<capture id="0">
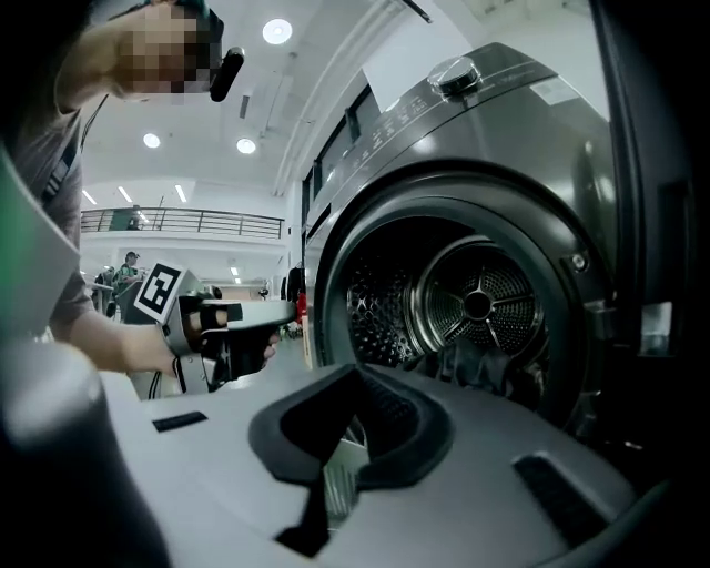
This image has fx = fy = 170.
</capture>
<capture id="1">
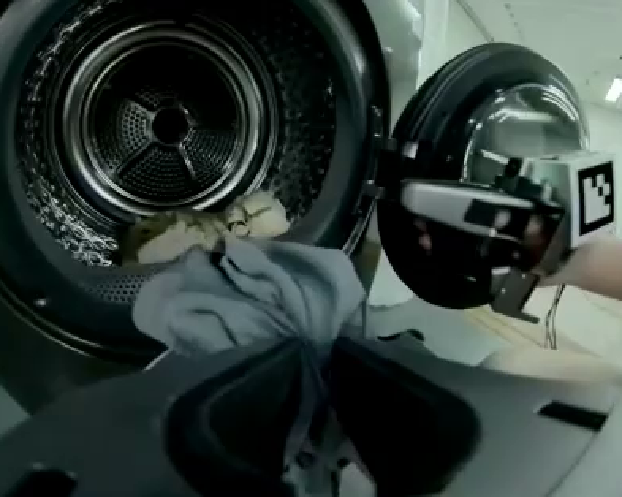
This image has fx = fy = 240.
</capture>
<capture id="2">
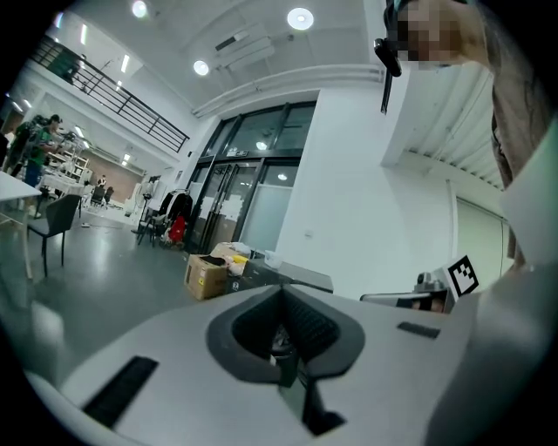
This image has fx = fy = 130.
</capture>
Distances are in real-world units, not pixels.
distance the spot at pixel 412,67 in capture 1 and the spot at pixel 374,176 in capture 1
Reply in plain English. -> Best guess: 0.18 metres.
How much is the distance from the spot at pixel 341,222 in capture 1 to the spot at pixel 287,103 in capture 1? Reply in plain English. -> Roughly 0.43 metres.
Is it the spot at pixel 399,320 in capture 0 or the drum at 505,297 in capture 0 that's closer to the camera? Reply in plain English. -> Going with the drum at 505,297 in capture 0.
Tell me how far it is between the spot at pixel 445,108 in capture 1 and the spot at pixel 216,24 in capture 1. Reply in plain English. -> Just about 0.56 metres.
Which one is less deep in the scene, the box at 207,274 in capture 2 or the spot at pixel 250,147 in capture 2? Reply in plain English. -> It looks like the box at 207,274 in capture 2 is nearer.
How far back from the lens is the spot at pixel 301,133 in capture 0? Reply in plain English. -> Close to 3.25 metres.
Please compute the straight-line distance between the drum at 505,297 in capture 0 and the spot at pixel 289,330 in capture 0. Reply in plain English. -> About 3.27 metres, straight-line.
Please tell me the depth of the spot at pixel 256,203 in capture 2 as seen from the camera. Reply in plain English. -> Its depth is about 2.45 metres.
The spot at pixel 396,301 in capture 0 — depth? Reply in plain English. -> 0.65 metres from the camera.
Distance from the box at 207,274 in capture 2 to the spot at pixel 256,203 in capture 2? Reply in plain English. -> roughly 1.51 metres
